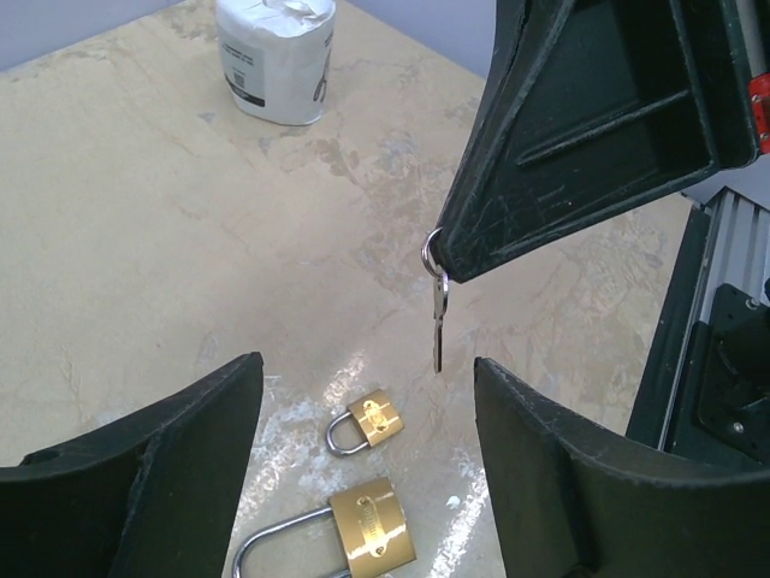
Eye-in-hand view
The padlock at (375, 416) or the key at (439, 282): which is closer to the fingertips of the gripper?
The key.
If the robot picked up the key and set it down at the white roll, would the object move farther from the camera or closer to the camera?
Farther.
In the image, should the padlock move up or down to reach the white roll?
Up.
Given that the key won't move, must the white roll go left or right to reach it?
Right.
